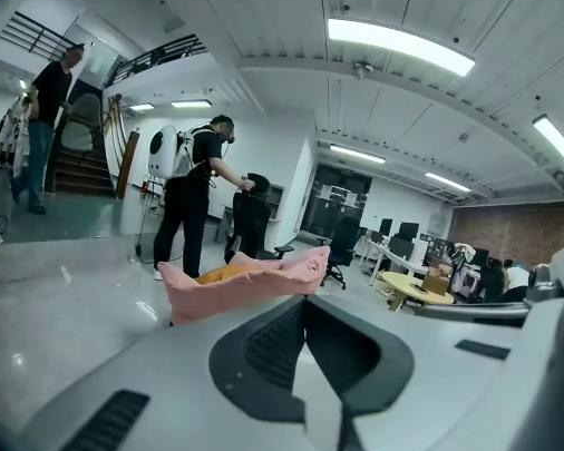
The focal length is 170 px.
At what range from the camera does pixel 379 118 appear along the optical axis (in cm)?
220.3

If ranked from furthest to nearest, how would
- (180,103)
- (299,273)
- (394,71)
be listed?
1. (180,103)
2. (394,71)
3. (299,273)

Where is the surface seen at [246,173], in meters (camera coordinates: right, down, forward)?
(-0.668, -0.975, 3.057)

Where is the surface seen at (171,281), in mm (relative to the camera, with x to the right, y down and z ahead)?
(-469, 238, 642)

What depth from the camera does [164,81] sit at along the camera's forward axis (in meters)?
2.42

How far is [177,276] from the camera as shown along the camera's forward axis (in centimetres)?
68.2

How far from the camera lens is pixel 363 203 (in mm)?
4200

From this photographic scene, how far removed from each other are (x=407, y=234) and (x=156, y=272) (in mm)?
3158

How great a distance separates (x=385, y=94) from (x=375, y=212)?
313.4 cm

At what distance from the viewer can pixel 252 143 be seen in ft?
9.92

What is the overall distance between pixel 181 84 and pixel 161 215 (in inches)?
106.61

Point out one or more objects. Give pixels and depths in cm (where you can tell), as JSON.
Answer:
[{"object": "dark staircase", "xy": [74, 163]}, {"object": "orange pillow", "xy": [219, 274], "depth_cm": 86.6}, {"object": "long ceiling strip light", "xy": [398, 48]}, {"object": "pink fabric chair", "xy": [242, 283], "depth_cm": 44.0}]

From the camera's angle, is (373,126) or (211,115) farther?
(211,115)

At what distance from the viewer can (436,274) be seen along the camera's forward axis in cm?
91.7

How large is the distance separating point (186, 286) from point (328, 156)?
4.55m

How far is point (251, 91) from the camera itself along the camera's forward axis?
2247 millimetres

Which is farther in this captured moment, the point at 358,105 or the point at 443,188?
the point at 443,188

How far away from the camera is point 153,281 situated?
4.614 feet
